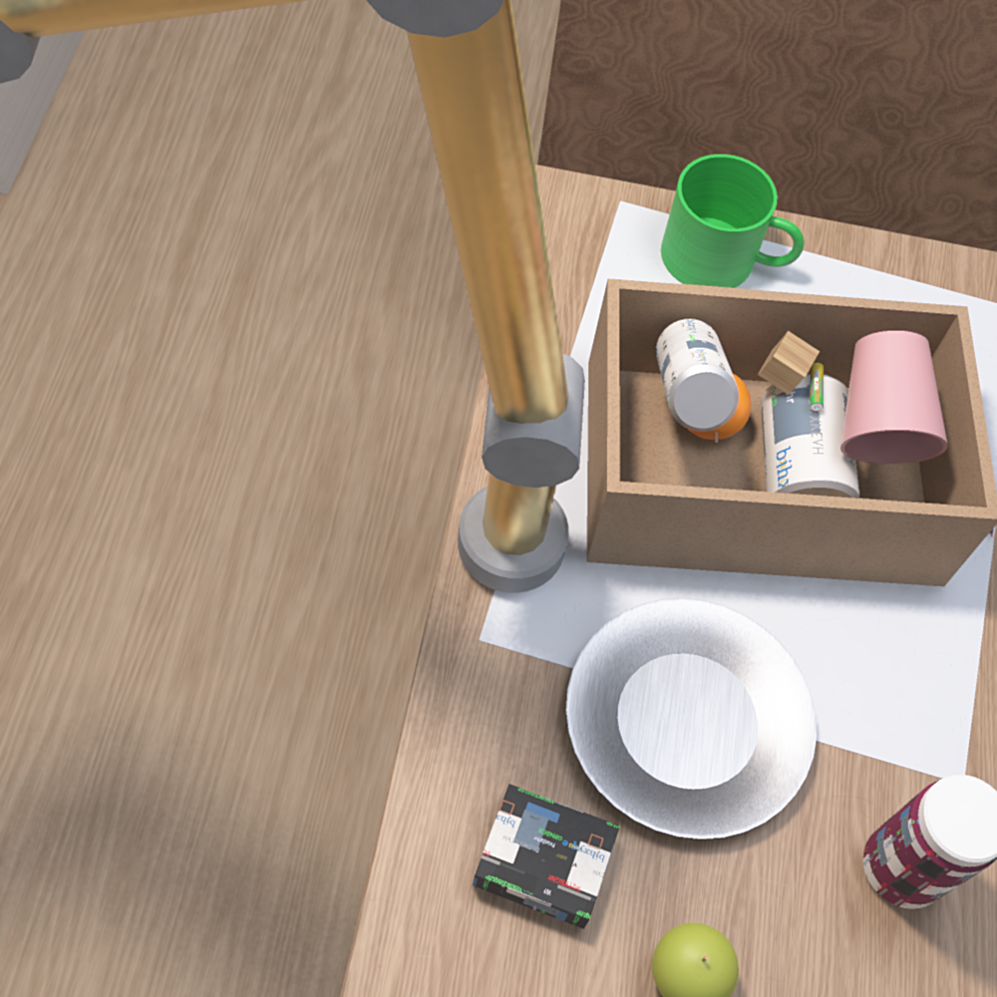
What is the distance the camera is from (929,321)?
114.8 cm

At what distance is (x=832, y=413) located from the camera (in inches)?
44.72

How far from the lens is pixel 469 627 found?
1102 mm

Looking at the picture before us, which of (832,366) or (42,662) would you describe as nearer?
(832,366)

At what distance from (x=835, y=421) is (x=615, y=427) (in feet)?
0.659

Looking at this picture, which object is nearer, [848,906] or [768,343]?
[848,906]

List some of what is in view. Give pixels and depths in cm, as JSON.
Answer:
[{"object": "box", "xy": [546, 856], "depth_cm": 98.8}, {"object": "cube", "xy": [789, 363], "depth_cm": 111.8}]

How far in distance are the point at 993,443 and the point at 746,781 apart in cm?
40.4

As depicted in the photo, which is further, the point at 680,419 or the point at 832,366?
the point at 832,366

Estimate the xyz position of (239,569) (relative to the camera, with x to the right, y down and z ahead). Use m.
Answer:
(-0.398, 0.110, 2.125)

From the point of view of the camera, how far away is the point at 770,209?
123.7 cm

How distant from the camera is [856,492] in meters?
1.117

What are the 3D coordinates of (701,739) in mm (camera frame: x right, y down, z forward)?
(157, 186, 1066)

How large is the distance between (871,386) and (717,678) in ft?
0.851

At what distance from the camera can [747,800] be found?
3.402 ft

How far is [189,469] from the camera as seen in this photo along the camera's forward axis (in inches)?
86.74

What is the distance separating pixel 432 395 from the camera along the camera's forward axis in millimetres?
2305

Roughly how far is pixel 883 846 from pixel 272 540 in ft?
4.388
